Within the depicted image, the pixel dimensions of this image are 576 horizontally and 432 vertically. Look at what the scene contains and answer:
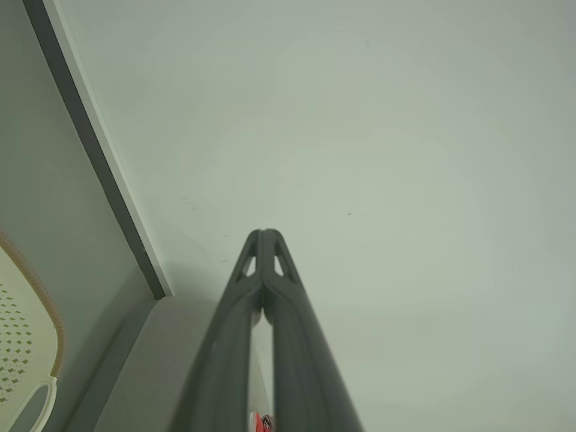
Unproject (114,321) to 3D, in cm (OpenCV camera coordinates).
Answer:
(-45.4, 27.9, 70.6)

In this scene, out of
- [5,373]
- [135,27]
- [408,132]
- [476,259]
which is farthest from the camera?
[476,259]

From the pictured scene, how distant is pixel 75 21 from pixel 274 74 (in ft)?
1.198

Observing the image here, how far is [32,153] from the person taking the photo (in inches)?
19.72

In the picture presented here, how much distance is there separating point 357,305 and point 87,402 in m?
0.700

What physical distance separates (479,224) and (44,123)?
955 millimetres

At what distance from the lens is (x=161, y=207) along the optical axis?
0.667m

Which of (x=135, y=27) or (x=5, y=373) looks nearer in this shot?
(x=5, y=373)

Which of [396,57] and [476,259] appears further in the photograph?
[476,259]

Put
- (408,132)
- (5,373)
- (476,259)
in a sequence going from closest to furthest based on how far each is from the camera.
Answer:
(5,373), (408,132), (476,259)

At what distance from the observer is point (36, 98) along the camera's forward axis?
51.1 cm

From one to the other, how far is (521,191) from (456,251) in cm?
18.1

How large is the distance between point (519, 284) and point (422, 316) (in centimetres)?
24.1

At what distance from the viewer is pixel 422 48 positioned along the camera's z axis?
51.8 centimetres

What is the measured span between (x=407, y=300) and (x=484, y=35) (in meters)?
0.609

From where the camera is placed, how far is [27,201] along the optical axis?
1.592 feet

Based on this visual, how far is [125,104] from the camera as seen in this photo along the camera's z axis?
0.549 meters

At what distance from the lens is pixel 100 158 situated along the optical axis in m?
0.601

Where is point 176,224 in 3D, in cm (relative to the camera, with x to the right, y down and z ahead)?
(-27.3, 2.0, 69.2)

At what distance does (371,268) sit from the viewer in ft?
2.523

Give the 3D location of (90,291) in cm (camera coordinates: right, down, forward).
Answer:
(-46.7, 18.0, 63.4)

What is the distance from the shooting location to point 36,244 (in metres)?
0.499

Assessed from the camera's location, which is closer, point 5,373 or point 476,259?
point 5,373
